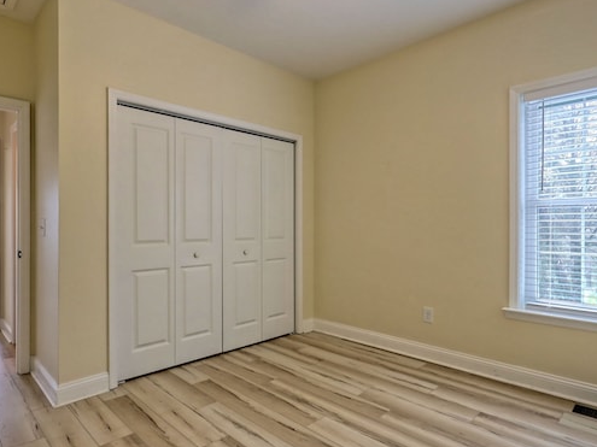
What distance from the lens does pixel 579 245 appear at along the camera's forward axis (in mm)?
2522

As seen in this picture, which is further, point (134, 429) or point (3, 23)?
point (3, 23)

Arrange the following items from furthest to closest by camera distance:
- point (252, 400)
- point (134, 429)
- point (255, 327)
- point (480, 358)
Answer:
point (255, 327) → point (480, 358) → point (252, 400) → point (134, 429)

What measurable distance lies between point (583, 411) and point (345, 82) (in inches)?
128

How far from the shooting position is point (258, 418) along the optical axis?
215cm

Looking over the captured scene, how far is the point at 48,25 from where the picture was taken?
2.44 m

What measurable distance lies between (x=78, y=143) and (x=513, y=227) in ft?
10.1

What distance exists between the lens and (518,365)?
2693mm

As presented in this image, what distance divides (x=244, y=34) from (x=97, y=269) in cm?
219

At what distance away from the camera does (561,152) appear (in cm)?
258

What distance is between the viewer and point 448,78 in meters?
3.04

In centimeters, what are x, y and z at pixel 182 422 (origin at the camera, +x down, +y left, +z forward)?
(116, 68, 209)

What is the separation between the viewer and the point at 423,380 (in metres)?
2.75

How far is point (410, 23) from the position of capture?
291 centimetres

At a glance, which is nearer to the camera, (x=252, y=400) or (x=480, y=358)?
(x=252, y=400)

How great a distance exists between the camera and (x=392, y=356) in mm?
3244

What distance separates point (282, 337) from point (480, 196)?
89.4 inches

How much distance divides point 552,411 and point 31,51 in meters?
4.44

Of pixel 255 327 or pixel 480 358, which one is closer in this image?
pixel 480 358

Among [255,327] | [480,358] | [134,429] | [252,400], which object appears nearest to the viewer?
[134,429]

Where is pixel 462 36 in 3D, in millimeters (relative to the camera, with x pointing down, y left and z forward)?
(-1485, -1296, 2962)

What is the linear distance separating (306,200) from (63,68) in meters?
2.47

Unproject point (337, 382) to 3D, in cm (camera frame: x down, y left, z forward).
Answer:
(117, -28, 268)
